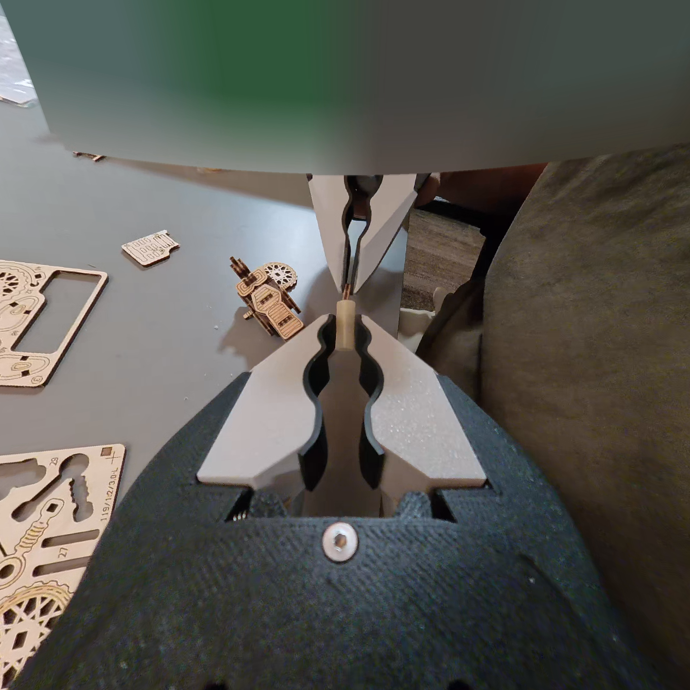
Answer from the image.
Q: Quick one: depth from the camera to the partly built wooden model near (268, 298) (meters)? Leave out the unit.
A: 0.19
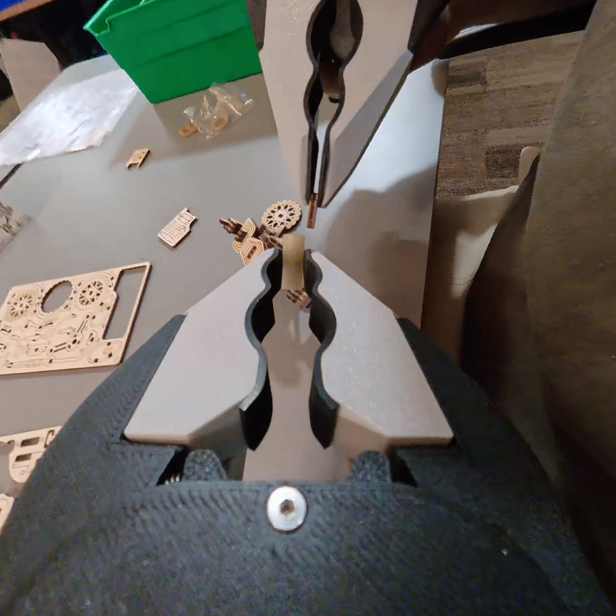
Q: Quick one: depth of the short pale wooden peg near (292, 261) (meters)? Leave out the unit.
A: 0.14
